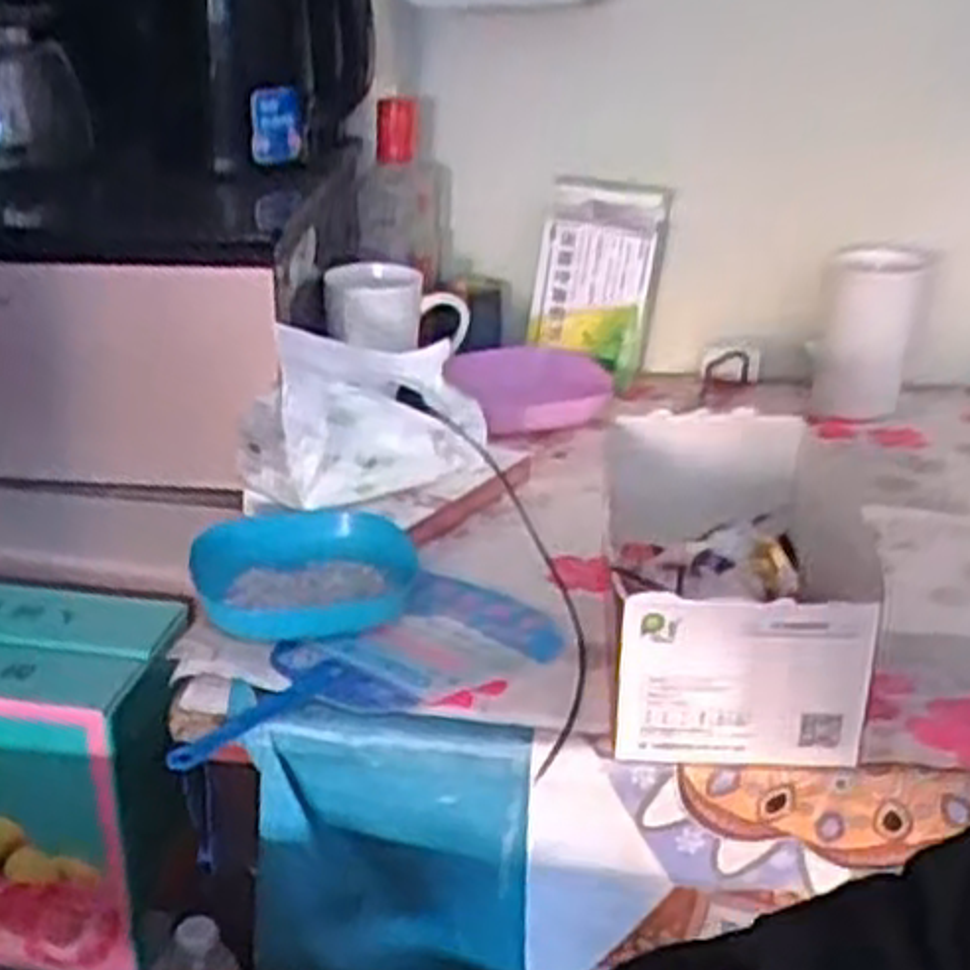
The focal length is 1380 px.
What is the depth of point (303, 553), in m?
0.85
